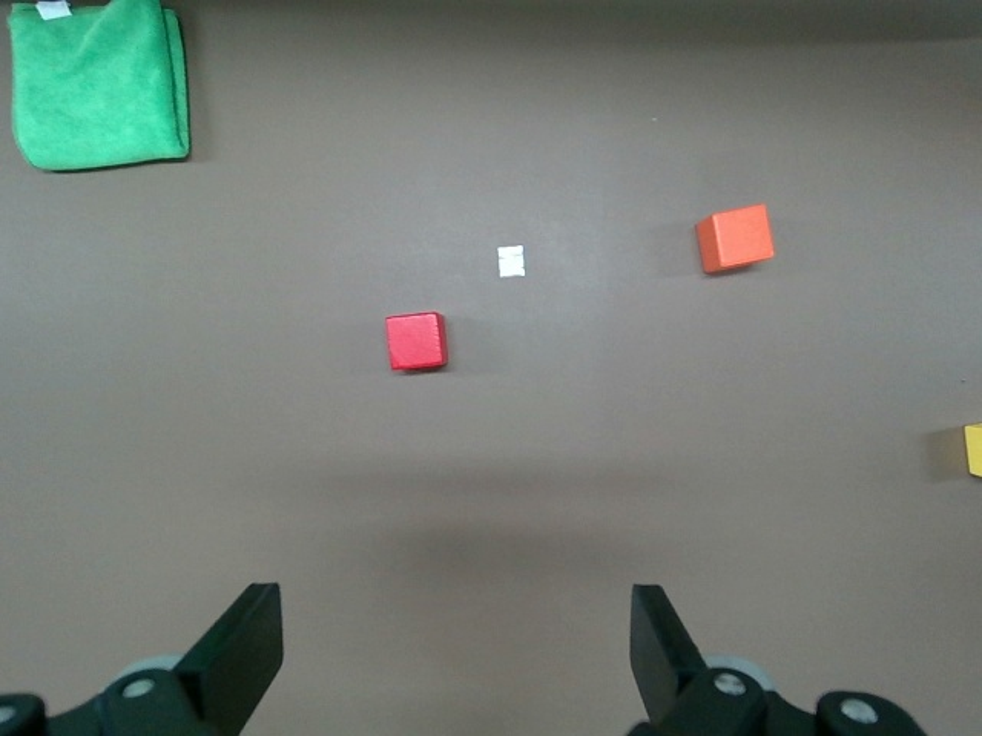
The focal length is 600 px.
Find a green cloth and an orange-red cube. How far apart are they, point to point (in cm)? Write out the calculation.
Green cloth: at (98, 85), depth ~ 57.1 cm
Orange-red cube: at (735, 239), depth ~ 53.4 cm
Difference in the image plane ~ 62.2 cm
Depth difference = 57.1 - 53.4 = 3.7 cm
Distance = sqrt(difference in the image plane**2 + depth difference**2) = sqrt(62.2**2 + 3.7**2) = 62.3 cm
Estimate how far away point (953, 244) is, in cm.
57.3
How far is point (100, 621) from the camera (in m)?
0.62
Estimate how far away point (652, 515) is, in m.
0.60
